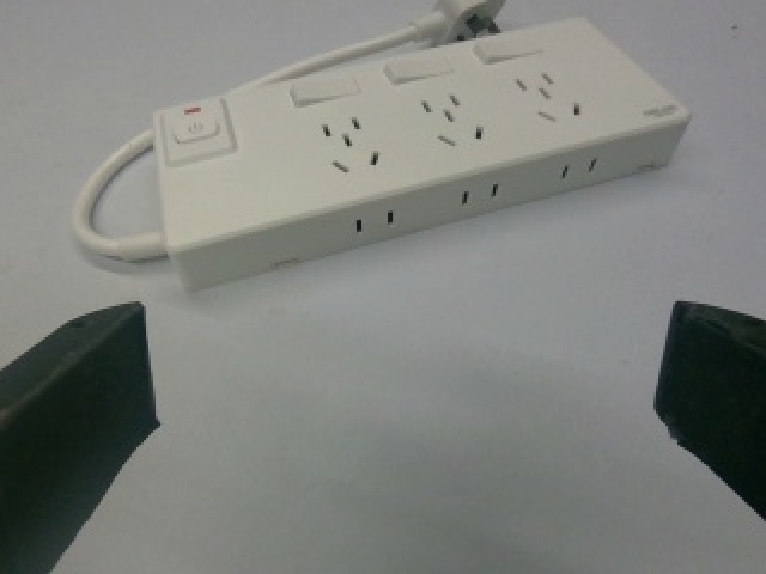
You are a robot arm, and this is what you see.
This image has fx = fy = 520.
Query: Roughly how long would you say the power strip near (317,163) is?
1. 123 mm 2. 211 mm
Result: 2
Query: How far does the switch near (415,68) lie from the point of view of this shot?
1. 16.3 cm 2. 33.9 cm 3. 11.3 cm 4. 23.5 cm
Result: 4
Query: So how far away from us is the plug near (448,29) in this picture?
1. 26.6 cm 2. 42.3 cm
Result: 1
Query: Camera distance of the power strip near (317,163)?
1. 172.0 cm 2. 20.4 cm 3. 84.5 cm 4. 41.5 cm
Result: 2
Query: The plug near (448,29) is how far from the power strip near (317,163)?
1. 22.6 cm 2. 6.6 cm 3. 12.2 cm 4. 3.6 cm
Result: 3
